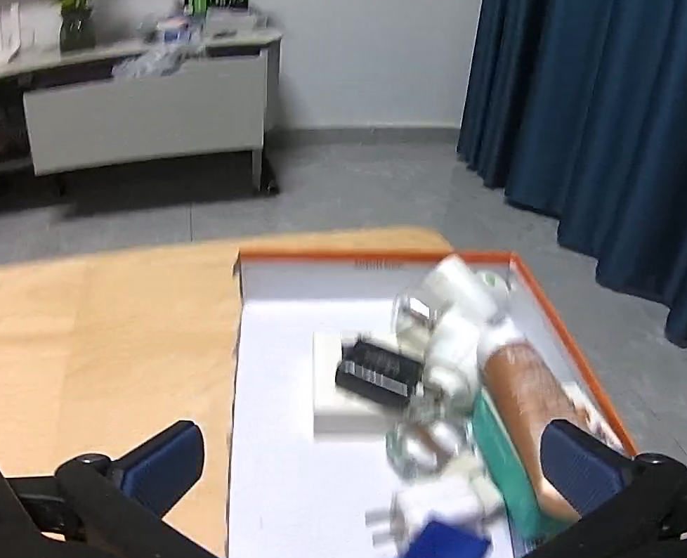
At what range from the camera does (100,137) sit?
113.3 centimetres

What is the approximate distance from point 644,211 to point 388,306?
3.079 ft

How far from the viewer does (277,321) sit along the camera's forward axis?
1.318 feet

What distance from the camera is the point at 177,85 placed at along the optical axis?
1125mm

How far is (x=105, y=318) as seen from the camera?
15.61 inches

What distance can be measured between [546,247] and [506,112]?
0.449 m

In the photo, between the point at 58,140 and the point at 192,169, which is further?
the point at 192,169

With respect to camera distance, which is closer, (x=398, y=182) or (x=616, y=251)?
(x=616, y=251)

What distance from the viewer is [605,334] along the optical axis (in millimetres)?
1043

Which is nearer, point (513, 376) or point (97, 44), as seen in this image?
point (513, 376)

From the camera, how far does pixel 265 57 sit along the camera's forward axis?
3.781ft

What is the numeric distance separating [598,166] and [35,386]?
4.238ft

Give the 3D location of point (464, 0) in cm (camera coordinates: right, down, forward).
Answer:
(39.9, -95.7, 158.0)

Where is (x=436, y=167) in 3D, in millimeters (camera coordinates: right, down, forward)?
(312, -379, 1735)

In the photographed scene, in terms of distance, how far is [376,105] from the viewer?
1783 millimetres

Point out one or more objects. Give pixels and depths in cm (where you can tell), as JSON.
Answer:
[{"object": "orange-rimmed box", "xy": [551, 321]}, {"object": "white charger", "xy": [433, 504], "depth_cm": 23.0}, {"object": "black adapter", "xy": [376, 369], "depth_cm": 31.1}, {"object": "teal carton", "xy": [499, 458], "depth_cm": 25.8}, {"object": "copper tube", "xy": [522, 389], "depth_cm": 26.0}]

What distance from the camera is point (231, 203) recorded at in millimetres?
1413

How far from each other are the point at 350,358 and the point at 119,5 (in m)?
1.540
